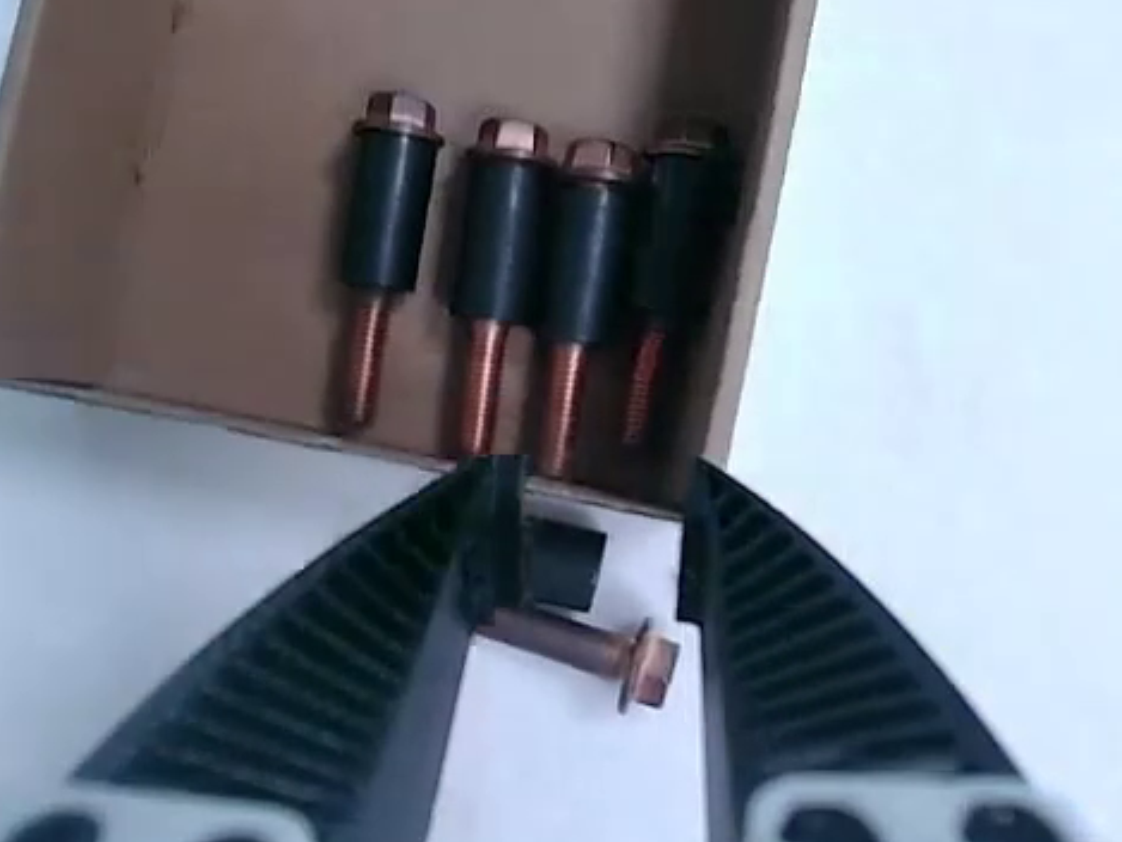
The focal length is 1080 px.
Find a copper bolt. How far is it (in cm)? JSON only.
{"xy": [372, 309], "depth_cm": 24.0}
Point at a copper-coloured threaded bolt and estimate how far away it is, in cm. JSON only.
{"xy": [568, 357], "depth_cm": 23.3}
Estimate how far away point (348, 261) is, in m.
0.236
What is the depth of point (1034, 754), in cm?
23.0
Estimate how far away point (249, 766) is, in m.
0.086
